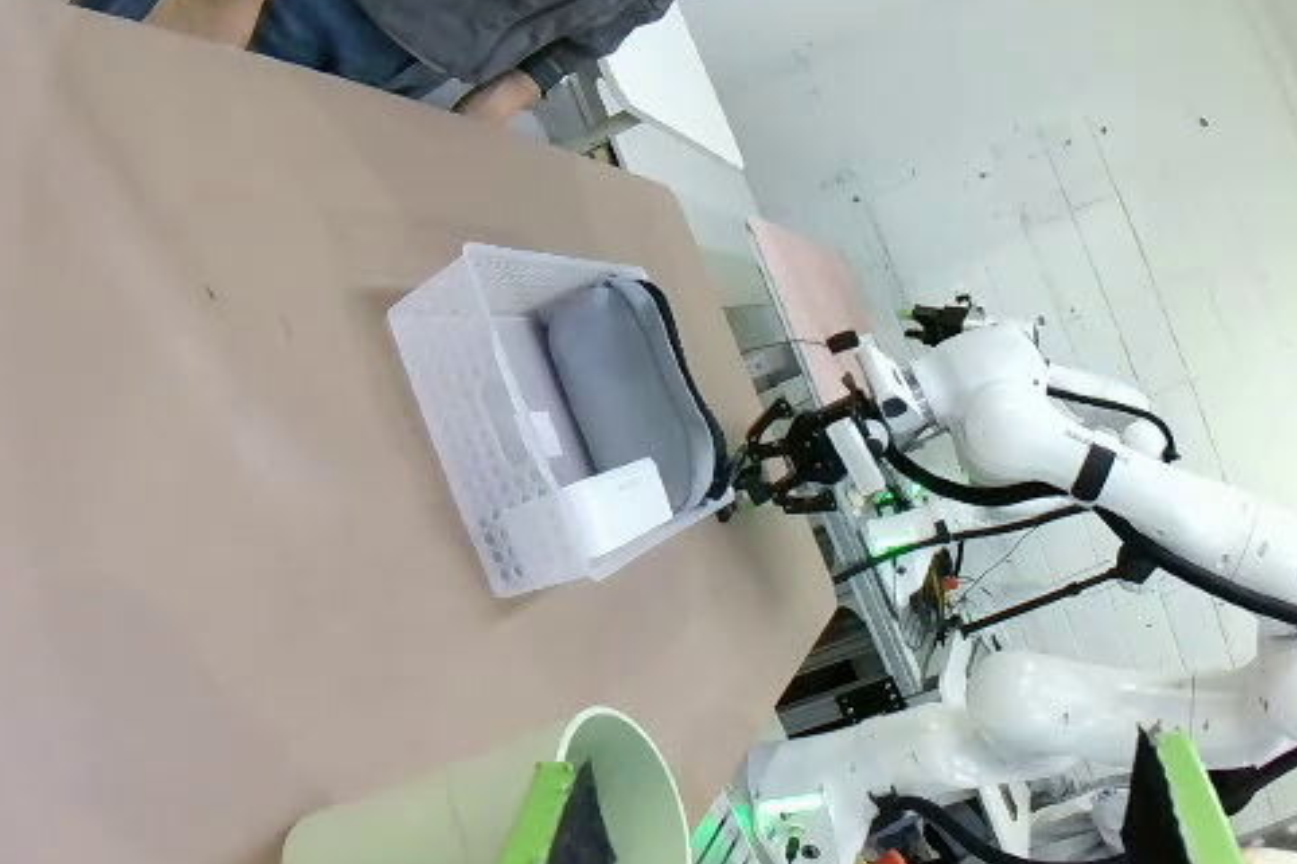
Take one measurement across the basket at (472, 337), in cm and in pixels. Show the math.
Physical size: about 21.6 cm
Edges: (500, 249), (616, 568)
Size in pixels = sqrt((616 - 500)^2 + (568 - 249)^2) = 339 px
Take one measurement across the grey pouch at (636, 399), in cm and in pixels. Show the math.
Physical size: about 18.6 cm
Edges: (589, 285), (682, 509)
Size in pixels = sqrt((682 - 589)^2 + (509 - 285)^2) = 243 px
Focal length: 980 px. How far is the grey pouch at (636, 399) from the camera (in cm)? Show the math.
Depth = focal length * physical size / size in pixels = 980 * 18.6 / 243 = 75.0 cm
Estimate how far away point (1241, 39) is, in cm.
282.1
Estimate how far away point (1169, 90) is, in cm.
294.2
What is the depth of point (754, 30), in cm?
307.2
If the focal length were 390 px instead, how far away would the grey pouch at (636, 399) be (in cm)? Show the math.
Depth = focal length * physical size / size in pixels = 390 * 18.6 / 243 = 29.9 cm
